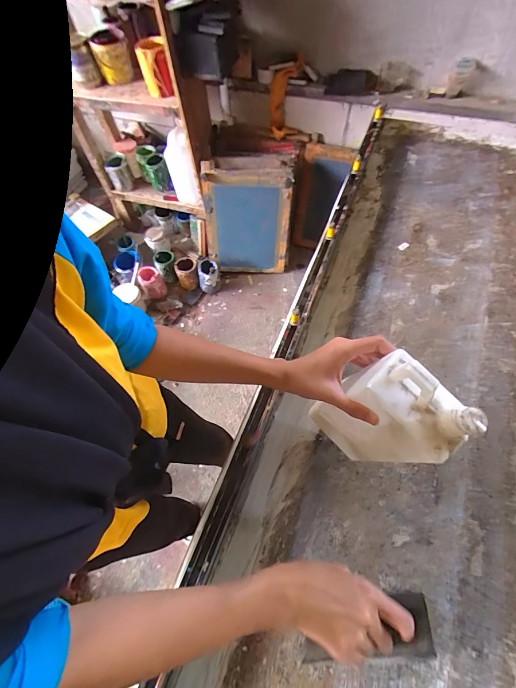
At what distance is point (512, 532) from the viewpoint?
423mm

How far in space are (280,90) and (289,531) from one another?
149.8cm

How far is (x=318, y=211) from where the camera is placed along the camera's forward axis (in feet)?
4.99

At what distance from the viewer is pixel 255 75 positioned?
128.9 centimetres

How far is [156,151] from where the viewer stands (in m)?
1.56

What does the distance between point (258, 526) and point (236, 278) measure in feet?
4.34

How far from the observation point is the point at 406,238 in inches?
26.58

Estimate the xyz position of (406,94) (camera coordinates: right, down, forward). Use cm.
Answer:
(54.0, -91.0, 118.6)

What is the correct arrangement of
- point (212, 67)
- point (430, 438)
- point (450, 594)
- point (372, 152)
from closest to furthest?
point (430, 438)
point (450, 594)
point (372, 152)
point (212, 67)

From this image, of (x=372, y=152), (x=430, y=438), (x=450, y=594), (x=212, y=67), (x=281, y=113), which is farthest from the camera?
(x=281, y=113)

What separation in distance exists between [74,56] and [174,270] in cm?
83.4

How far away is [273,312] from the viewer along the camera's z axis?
1.55 m

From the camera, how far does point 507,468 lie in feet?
1.50

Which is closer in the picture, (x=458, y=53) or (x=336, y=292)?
(x=336, y=292)

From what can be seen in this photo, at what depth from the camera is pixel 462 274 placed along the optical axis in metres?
0.62

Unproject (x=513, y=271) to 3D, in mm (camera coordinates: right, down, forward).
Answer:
(485, -137, 617)

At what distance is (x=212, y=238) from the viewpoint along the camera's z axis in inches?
58.91

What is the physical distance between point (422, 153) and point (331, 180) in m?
0.60

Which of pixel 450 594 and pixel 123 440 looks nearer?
pixel 123 440

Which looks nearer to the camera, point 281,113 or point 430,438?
point 430,438

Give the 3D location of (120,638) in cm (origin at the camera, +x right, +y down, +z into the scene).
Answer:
(-11.7, 25.2, 27.8)

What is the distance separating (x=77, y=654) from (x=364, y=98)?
1580 millimetres

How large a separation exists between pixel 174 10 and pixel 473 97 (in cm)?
101.0
